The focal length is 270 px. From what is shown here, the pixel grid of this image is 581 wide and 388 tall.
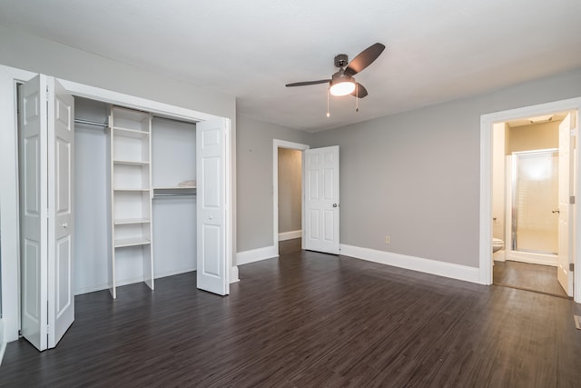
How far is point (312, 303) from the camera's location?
3117mm

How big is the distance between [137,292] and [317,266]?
2722mm

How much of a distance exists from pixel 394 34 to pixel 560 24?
51.7 inches

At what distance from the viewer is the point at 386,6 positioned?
1.98 m

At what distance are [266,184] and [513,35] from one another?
4.02 meters

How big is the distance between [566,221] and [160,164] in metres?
5.60

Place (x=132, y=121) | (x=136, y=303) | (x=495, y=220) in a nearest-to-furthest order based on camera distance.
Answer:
(x=136, y=303) → (x=132, y=121) → (x=495, y=220)

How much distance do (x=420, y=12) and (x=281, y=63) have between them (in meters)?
1.36

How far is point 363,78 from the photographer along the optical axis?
321cm

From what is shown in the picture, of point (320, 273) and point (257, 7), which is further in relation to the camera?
point (320, 273)

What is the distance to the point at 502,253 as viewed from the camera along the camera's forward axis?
507 cm

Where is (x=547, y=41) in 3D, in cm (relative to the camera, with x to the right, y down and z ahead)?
(234, -139, 244)

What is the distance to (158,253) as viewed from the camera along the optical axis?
158 inches

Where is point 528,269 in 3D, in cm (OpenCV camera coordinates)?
(399, 126, 449)

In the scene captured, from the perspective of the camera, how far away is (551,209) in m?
4.81

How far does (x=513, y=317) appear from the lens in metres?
2.76

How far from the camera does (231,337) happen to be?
2406mm

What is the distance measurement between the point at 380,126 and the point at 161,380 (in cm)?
471

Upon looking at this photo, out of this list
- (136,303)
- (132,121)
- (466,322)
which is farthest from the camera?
(132,121)

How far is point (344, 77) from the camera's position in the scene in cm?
252

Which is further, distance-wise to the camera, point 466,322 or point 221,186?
point 221,186

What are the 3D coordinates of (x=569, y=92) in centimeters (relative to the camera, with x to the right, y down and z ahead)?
(325, -118, 312)

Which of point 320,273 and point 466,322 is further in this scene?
point 320,273
